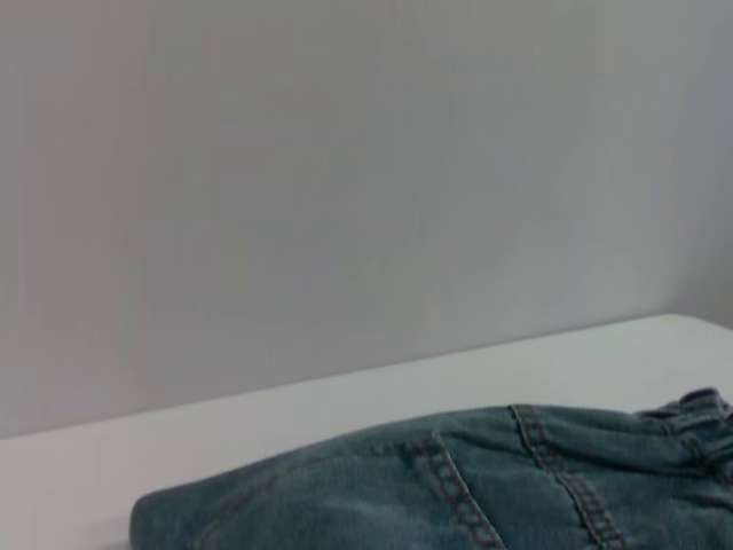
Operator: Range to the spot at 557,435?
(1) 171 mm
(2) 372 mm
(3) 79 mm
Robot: 2
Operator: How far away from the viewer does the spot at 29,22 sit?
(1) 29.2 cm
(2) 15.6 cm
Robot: 1
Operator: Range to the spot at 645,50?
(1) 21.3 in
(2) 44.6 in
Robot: 1
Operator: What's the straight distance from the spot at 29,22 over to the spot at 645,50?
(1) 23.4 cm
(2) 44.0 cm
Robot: 2
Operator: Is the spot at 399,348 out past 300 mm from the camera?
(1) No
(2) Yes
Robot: 2
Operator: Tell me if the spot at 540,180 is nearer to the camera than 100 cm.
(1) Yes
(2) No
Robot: 1
